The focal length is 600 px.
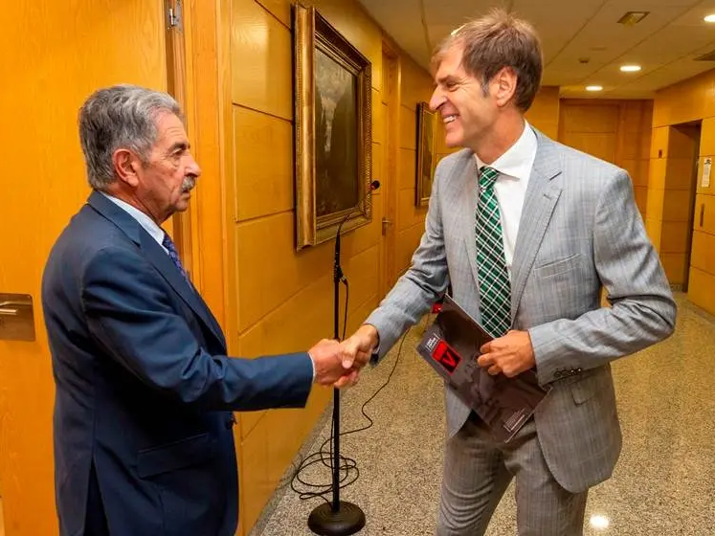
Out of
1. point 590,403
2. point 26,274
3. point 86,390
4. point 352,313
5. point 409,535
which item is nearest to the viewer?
point 86,390

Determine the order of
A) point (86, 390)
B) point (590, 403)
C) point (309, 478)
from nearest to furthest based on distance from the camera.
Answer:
1. point (86, 390)
2. point (590, 403)
3. point (309, 478)

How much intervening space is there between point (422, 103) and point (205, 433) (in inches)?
225

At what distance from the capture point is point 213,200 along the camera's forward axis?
201 cm

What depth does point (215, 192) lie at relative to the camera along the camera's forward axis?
6.56ft

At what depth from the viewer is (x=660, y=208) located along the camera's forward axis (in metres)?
7.96

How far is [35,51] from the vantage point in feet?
5.89

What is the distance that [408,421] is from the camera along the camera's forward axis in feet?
11.8

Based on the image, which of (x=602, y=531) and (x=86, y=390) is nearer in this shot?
(x=86, y=390)

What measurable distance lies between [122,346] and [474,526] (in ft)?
3.37

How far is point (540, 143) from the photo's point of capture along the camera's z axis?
139 cm

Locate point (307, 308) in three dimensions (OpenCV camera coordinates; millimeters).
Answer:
(-265, 216, 3190)

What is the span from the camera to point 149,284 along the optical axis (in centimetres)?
110

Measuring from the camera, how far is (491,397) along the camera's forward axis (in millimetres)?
1407

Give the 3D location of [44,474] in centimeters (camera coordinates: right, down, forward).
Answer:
(-106, 70, 201)

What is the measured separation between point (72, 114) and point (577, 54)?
5285 millimetres

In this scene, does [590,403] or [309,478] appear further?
[309,478]

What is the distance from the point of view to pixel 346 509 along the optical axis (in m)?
2.57

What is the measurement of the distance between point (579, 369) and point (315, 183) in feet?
6.07

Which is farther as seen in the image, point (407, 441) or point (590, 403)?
point (407, 441)

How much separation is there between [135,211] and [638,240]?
1038 millimetres

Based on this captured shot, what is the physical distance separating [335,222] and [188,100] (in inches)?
58.8

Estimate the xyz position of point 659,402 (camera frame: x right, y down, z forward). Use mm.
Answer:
(1959, 872, 3942)
